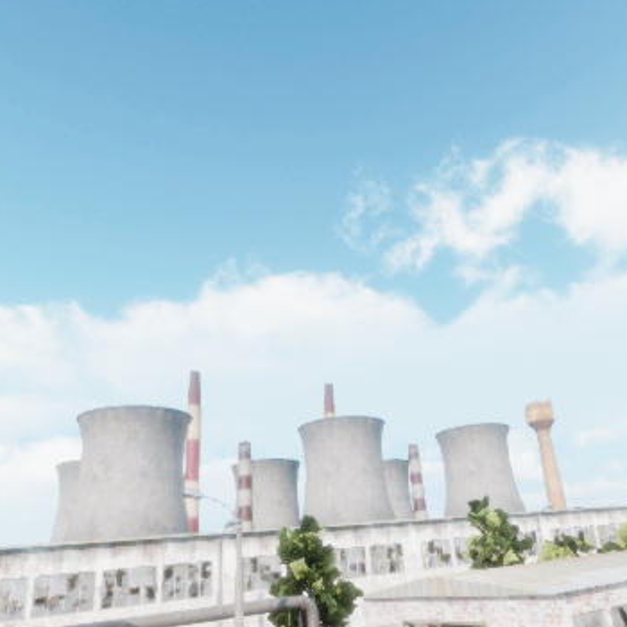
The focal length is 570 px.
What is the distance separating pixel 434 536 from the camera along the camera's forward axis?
54.5m

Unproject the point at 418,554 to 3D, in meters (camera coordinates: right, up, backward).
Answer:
(10.52, -23.43, -53.06)

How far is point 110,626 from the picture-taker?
2489 centimetres

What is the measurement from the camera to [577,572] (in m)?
21.3

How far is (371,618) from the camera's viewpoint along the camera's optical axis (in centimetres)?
2673

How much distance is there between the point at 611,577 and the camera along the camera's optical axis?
1947 centimetres

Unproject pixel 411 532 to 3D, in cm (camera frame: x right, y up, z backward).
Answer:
(992, -2153, -5366)

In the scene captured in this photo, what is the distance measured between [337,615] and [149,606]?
19.1 m

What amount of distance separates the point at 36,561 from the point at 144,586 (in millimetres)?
8378

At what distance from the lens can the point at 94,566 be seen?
4268 centimetres

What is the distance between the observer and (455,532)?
55.7 meters

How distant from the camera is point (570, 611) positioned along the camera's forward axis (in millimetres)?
17406

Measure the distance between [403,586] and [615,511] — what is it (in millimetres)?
55624

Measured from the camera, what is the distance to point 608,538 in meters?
64.2

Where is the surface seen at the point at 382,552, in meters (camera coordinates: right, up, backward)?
(9.47, -30.98, -71.33)

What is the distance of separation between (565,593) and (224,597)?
33.8m

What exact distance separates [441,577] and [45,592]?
53036mm

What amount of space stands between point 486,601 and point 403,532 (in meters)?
35.1
